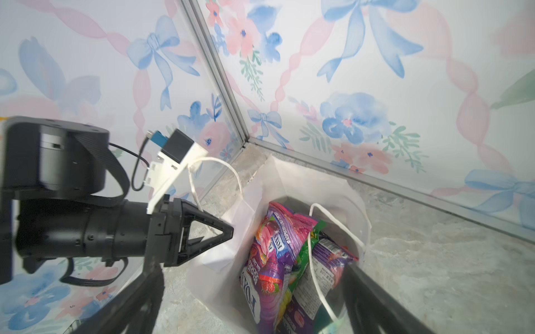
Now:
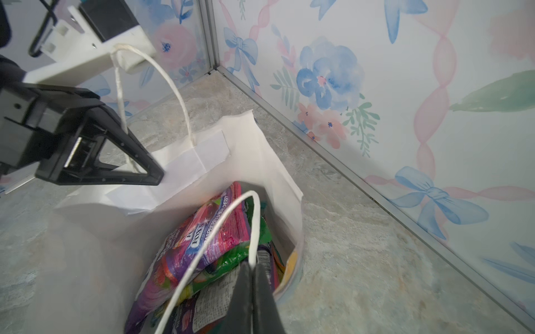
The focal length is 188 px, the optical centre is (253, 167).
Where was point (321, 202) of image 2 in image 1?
[393, 233]
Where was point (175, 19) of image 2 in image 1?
[211, 120]
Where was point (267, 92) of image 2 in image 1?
[297, 145]
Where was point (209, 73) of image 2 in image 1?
[244, 147]
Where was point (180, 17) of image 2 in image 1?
[214, 117]
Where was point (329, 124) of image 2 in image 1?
[369, 154]
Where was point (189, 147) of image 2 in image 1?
moved
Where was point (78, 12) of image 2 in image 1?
moved
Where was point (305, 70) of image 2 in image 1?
[328, 119]
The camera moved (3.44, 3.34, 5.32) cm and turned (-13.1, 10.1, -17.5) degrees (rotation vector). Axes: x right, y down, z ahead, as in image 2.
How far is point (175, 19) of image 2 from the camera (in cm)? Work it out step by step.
In image 1: (211, 120)
Lens distortion: small, but non-square pixels can throw off triangulation
Depth ≈ 51.3 cm
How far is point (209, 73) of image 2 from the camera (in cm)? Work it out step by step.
In image 1: (244, 147)
Lens distortion: small, but non-square pixels can throw off triangulation
Depth ≈ 64.0 cm
